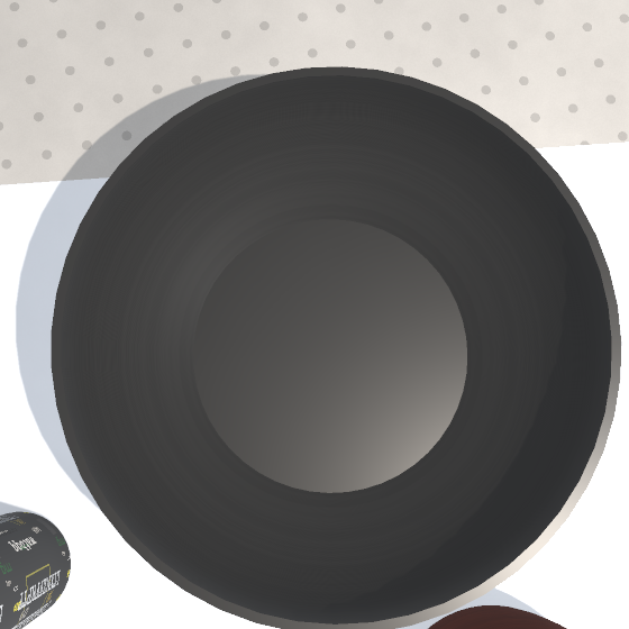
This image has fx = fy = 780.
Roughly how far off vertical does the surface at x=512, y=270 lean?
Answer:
38°
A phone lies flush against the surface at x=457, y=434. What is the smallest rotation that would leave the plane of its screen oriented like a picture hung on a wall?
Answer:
50°
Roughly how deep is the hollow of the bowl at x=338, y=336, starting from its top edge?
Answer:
3.0in
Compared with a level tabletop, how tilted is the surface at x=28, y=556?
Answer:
90°
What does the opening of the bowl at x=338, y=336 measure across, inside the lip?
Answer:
9.3in
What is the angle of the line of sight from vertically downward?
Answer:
8°
